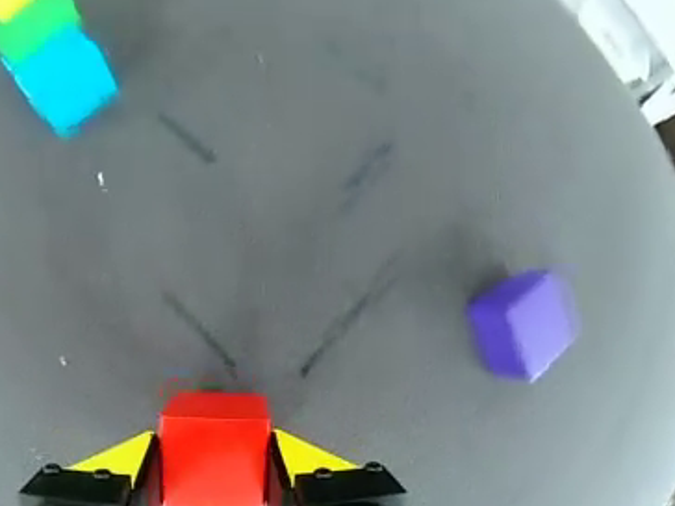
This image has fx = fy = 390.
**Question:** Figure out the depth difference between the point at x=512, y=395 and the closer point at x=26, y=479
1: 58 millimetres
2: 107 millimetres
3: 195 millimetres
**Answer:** 1

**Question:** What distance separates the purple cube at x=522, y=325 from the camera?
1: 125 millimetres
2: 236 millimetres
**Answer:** 1

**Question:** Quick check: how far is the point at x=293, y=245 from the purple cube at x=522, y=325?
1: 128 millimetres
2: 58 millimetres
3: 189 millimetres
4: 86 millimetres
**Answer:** 4

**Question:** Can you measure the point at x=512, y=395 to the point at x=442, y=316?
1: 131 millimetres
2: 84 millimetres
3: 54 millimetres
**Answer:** 3

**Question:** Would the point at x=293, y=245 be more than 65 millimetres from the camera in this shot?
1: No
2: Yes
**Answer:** 2

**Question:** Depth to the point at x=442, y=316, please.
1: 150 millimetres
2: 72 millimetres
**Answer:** 1

